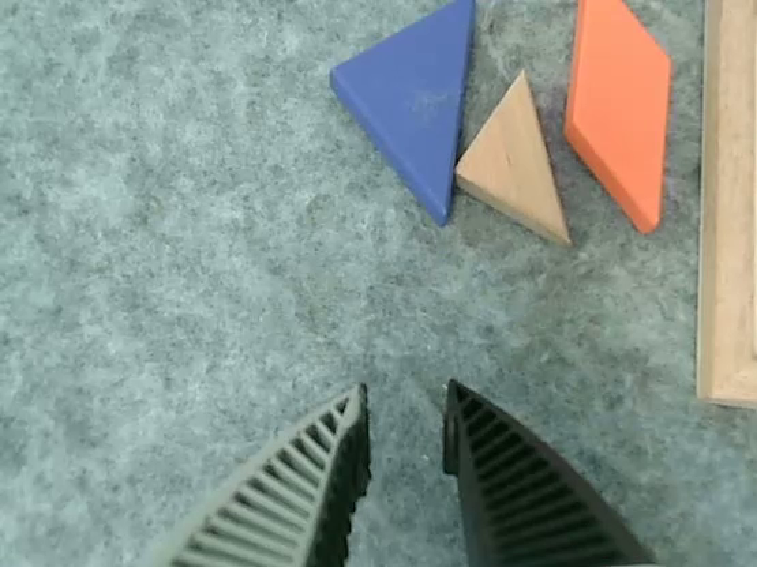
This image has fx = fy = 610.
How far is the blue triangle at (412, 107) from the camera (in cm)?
15.6
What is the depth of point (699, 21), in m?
0.176
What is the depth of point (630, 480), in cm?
14.8
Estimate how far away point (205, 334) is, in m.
0.153
